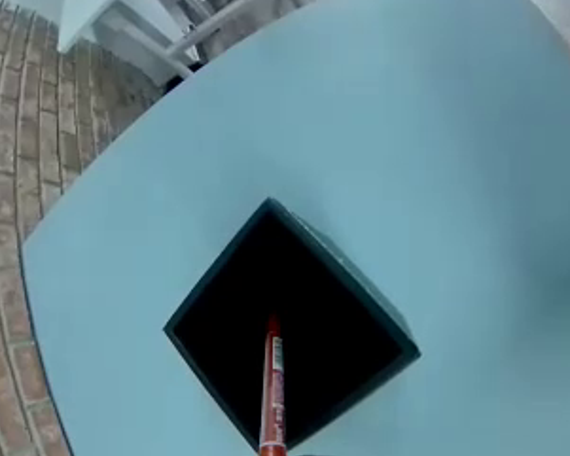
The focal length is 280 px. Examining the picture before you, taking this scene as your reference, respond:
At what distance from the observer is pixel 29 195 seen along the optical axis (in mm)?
476

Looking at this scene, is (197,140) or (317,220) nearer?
(317,220)

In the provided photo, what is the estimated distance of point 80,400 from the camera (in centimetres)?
30.4

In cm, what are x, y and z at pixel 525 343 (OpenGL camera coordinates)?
(16.0, -6.4, -14.8)

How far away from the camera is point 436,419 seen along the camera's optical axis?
0.516 feet

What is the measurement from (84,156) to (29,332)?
1.545 feet

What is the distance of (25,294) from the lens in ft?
1.264

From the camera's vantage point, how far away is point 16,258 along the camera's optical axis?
39.9cm

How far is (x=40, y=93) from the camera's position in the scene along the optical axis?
1.972 feet

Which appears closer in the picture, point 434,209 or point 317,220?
point 434,209

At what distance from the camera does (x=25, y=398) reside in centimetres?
29.4

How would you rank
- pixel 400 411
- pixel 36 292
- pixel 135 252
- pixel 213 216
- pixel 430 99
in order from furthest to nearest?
pixel 36 292 > pixel 135 252 > pixel 213 216 > pixel 430 99 > pixel 400 411

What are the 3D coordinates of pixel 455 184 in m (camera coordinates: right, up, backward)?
(0.113, 0.034, -0.185)

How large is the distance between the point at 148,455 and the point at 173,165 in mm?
337

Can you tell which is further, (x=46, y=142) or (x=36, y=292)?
(x=46, y=142)

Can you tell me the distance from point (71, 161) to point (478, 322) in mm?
816

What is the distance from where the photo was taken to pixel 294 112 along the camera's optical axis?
23.9cm

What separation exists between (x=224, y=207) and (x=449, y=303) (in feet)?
0.626

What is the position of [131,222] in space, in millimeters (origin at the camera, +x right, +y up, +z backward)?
(-167, 13, -297)

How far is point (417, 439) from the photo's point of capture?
158mm

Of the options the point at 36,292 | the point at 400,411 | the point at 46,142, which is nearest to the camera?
the point at 400,411

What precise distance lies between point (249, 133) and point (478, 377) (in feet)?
0.843

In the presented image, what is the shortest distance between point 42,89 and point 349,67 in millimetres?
808
